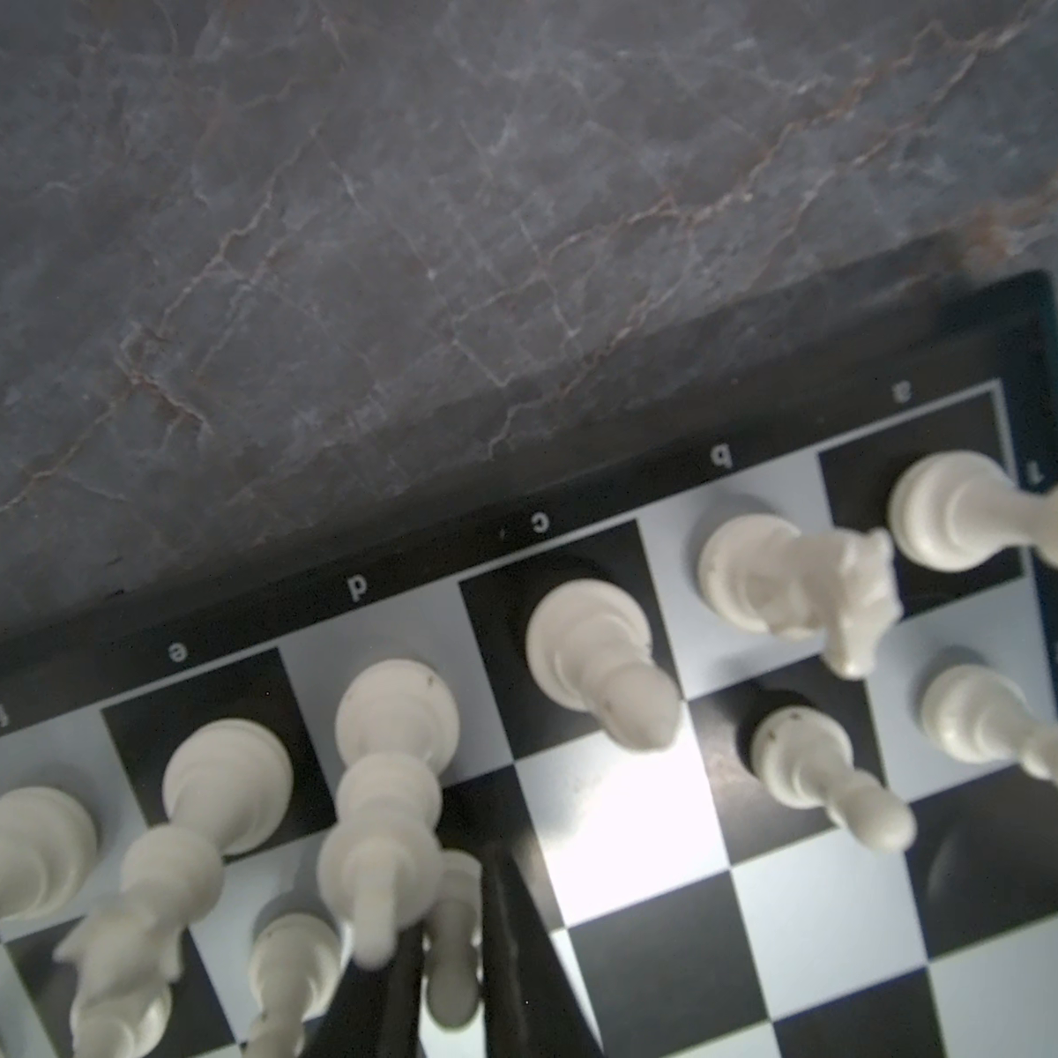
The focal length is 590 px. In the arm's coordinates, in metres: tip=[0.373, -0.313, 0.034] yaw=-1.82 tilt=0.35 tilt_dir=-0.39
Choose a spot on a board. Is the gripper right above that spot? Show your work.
Board: at (740, 935)
Going straight down, the gripper lands at: (448, 850)
Error right in the picture ≈ 0.053 m
Error up in the picture ≈ -0.019 m
Picture right, in the arm's axes = (cos(yaw), sin(yaw)) = (cos(-1.82), sin(-1.82)) = (-0.247, -0.969)
Picture up, in the arm's axes = (-sin(yaw), cos(yaw)) = (0.969, -0.247)
Move = error right × picture right + error up × picture up = 0.053 × (-0.247, -0.969) + (-0.019) × (0.969, -0.247) = (-0.032, -0.047) m
New position = tip + move = (0.373, -0.313) + (-0.032, -0.047) = (0.341, -0.360) m
Distance to move = √((-0.032)² + (-0.047)²) = 0.057 m
Lined up (within 0.02 m)? 0.057 ≥ 0.02, so no
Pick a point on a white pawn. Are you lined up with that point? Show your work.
White pawn: at (981, 725)
Going straight down, the gripper lands at: (448, 850)
Error right in the picture ≈ 0.087 m
Error up in the picture ≈ 0.022 m
Picture right, in the arm's axes = (cos(yaw), sin(yaw)) = (cos(-1.82), sin(-1.82)) = (-0.247, -0.969)
Picture up, in the arm's axes = (-sin(yaw), cos(yaw)) = (0.969, -0.247)
Move = error right × picture right + error up × picture up = 0.087 × (-0.247, -0.969) + 0.022 × (0.969, -0.247) = (0.000, -0.090) m
New position = tip + move = (0.373, -0.313) + (0.000, -0.090) = (0.373, -0.403) m
Distance to move = √(0.000² + (-0.090)²) = 0.090 m
Lined up (within 0.02 m)? 0.090 ≥ 0.02, so no
